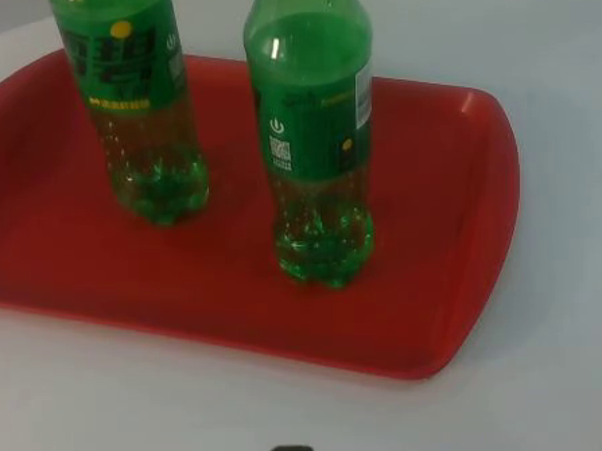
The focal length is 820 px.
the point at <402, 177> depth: 565mm
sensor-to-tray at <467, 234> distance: 515mm
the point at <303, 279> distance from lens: 499mm
